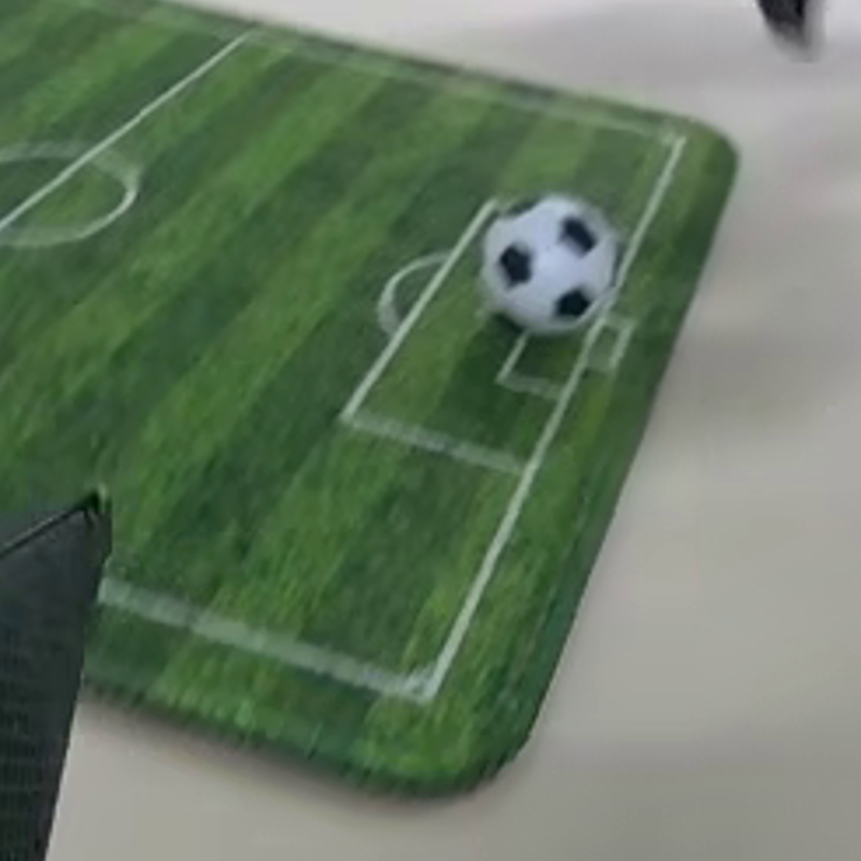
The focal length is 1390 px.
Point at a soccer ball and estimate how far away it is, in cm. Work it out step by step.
Pixel: (551, 253)
Edges: (549, 197), (549, 334)
Size in pixels = 334 - 197 = 137 px
Real size ≈ 2.3 cm
Depth = focal length * real size / size in pixels = 1390 * 2.3 / 137 = 23.3 cm
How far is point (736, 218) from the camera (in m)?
0.271
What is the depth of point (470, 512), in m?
0.189
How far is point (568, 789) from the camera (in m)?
0.155
